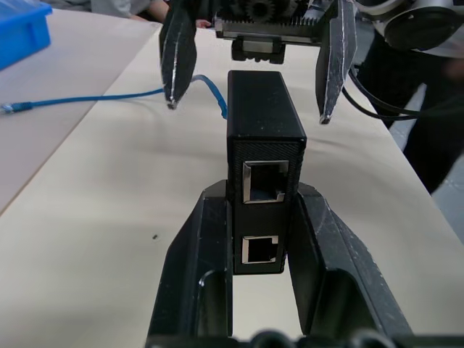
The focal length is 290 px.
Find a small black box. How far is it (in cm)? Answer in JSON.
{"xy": [266, 137], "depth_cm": 7.2}
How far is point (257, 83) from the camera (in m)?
0.094
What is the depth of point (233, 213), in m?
0.082
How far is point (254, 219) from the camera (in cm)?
8.3
